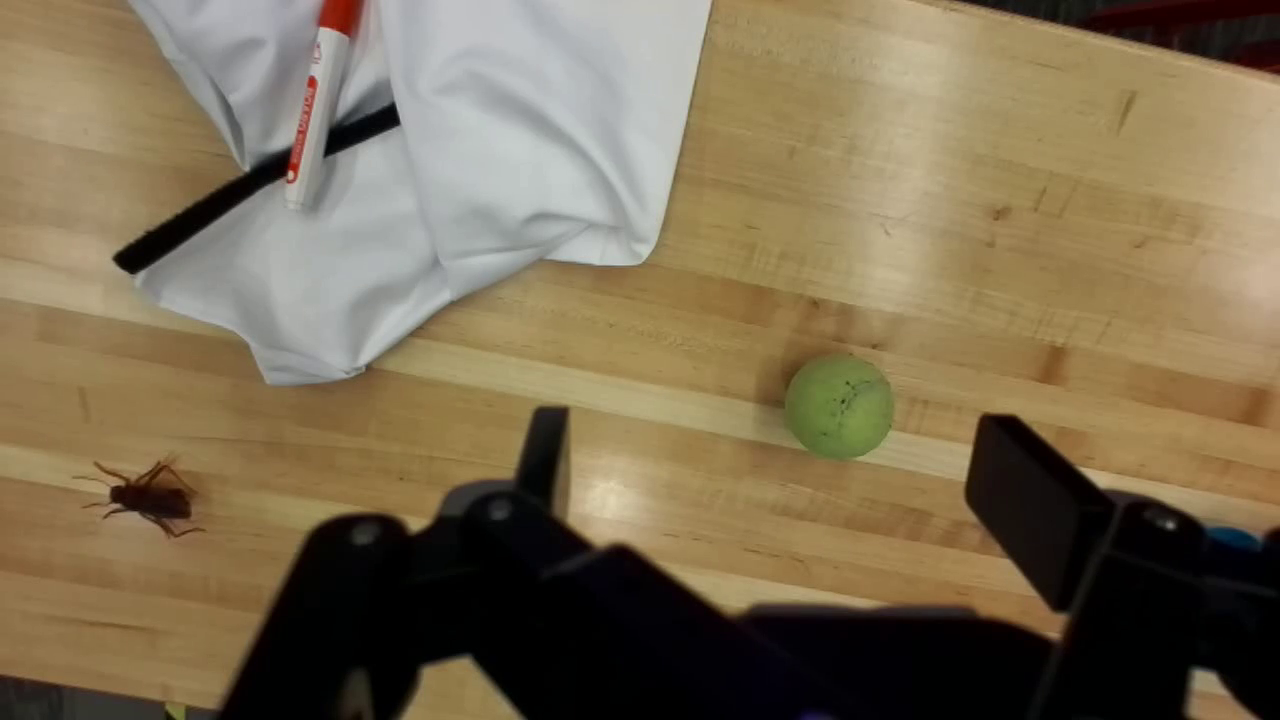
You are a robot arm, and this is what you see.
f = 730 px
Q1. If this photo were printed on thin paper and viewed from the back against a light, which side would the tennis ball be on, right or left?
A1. left

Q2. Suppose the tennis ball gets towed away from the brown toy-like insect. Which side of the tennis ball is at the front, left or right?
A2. right

